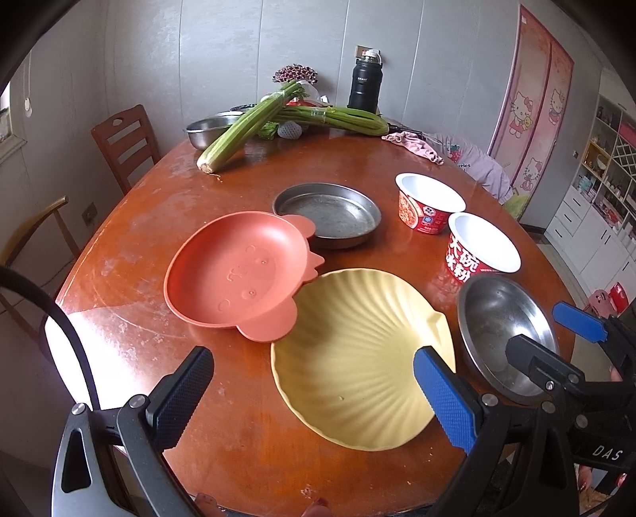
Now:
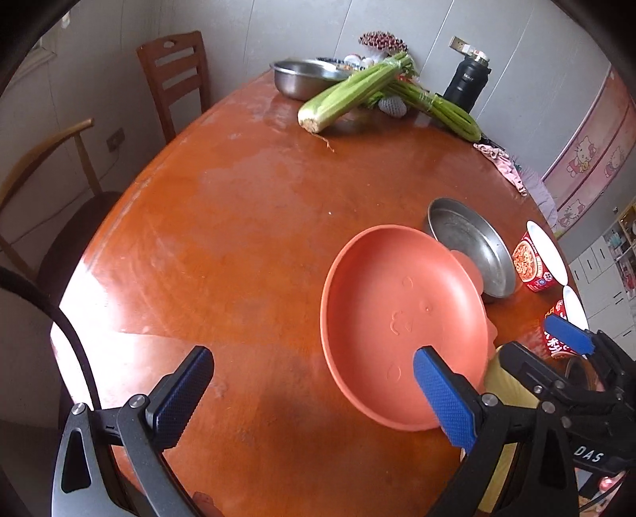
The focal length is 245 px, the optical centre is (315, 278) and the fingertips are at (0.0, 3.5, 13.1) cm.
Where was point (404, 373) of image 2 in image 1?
[232, 303]
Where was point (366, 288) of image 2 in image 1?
[213, 261]
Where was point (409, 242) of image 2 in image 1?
[249, 221]
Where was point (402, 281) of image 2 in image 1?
[245, 249]
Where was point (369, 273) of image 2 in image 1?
[215, 250]
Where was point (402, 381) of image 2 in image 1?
[231, 308]
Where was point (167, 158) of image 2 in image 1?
[113, 215]
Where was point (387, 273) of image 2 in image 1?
[232, 246]
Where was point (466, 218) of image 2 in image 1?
[331, 193]
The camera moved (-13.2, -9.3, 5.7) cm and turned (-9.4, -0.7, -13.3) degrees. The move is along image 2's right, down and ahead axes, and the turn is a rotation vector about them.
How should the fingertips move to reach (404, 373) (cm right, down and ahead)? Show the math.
Match in image 1: (232, 303)
Lens distortion: too large to triangulate
Estimated depth ≈ 15.2 cm
Right of the camera ≈ 6.1 cm
Down from the camera ≈ 6.5 cm
From the fingertips = (right, down, depth) − fingertips = (6.1, 6.5, 15.2) − (0.0, 3.5, 13.1) = (6.1, 3.0, 2.1) cm
Between the fingers? no
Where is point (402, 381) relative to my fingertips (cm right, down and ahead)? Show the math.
Match in image 1: (231, 308)
Lens distortion: too large to triangulate
Estimated depth ≈ 14.9 cm
Right of the camera ≈ 6.0 cm
Down from the camera ≈ 7.0 cm
From the fingertips = (right, down, depth) − fingertips = (6.0, 7.0, 14.9) − (0.0, 3.5, 13.1) = (6.0, 3.5, 1.8) cm
Between the fingers? no
